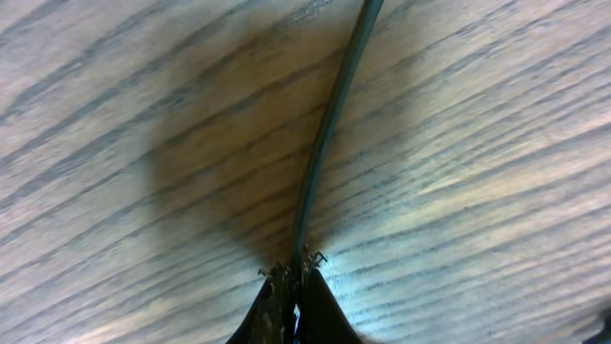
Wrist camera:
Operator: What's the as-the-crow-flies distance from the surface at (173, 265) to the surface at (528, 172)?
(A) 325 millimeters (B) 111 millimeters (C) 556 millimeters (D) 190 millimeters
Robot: (B) 111 millimeters
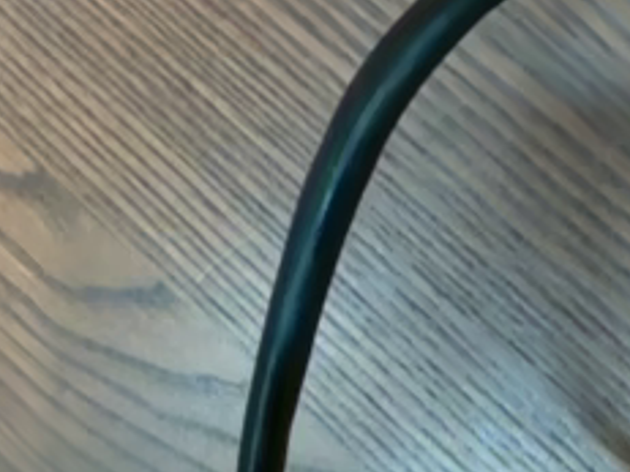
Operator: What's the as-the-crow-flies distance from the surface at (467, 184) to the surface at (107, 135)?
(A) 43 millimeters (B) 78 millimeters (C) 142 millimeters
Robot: (B) 78 millimeters
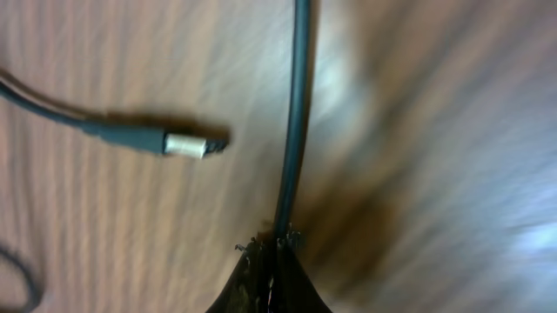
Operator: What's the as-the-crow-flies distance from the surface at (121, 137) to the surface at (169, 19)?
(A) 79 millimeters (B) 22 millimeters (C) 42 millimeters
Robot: (C) 42 millimeters
